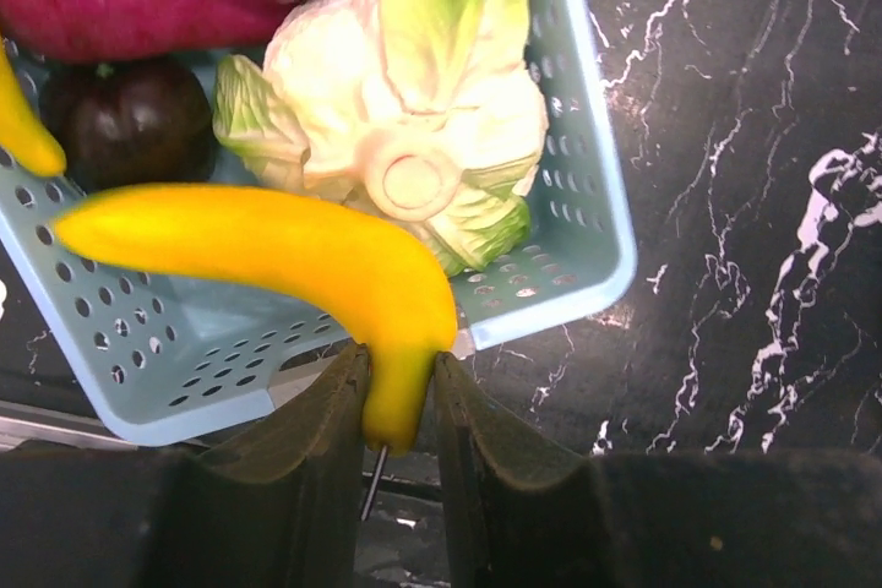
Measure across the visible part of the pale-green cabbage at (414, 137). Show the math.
Physical size ~ 12.1 cm
Endpoints: (218, 137), (543, 137)
Size in the image = 543 - 218 = 325 px
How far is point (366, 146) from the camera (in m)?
0.17
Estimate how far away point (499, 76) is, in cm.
17.8
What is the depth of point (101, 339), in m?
0.21
